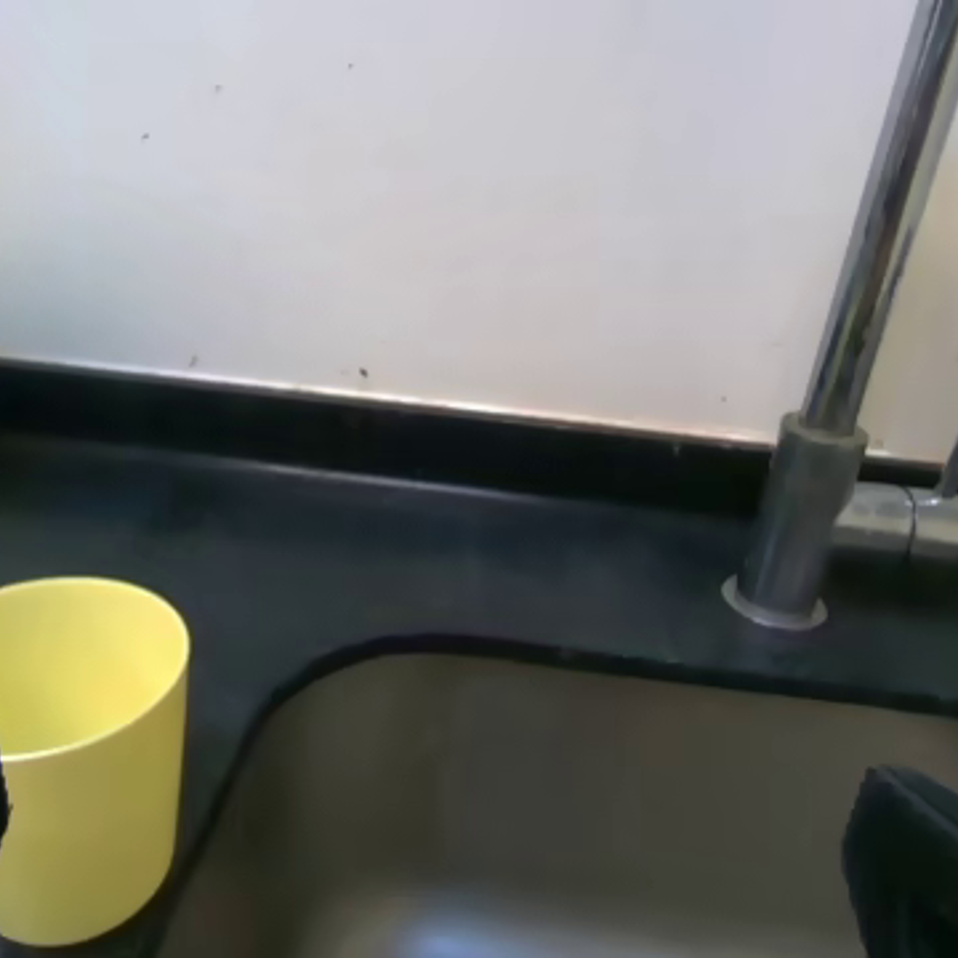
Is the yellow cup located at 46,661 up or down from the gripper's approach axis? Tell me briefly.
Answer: It's down in the gripper's frame.
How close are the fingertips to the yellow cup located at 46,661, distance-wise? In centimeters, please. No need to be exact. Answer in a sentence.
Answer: Distance from the claw tips to the yellow cup located at 46,661 is estimated at 21 cm.
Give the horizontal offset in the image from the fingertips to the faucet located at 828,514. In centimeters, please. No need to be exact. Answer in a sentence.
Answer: The lateral move that lines the hand up with the faucet located at 828,514 is 17 cm right.
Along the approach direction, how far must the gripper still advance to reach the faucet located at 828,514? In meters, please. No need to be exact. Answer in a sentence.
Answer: The gripper's remaining advance to be level with the faucet located at 828,514 is 0.26 m.
